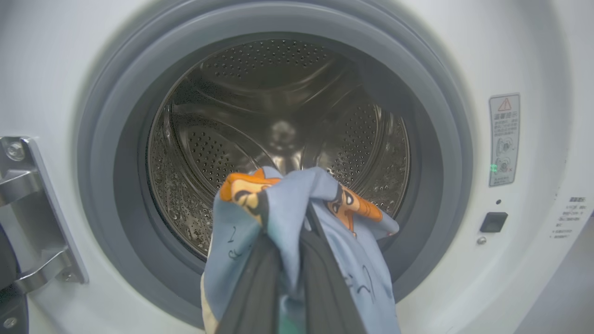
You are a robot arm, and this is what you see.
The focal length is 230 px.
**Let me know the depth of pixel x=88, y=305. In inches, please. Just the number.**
7.4

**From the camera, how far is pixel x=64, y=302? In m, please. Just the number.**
0.182

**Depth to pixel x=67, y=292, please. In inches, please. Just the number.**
7.1

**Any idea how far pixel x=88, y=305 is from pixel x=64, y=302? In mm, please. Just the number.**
19

